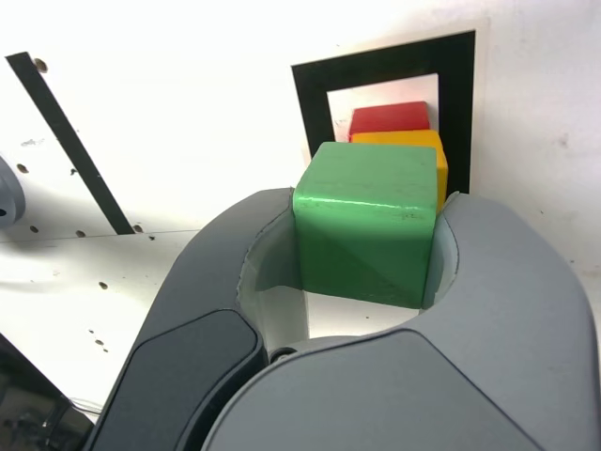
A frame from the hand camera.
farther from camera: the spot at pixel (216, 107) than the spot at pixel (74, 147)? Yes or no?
No
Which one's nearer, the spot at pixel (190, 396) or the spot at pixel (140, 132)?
The spot at pixel (190, 396)
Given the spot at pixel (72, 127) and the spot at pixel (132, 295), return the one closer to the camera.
The spot at pixel (72, 127)
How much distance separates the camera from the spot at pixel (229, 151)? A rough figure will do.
Approx. 25 centimeters
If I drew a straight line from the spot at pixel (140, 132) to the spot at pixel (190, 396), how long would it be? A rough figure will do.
Approx. 24 centimeters
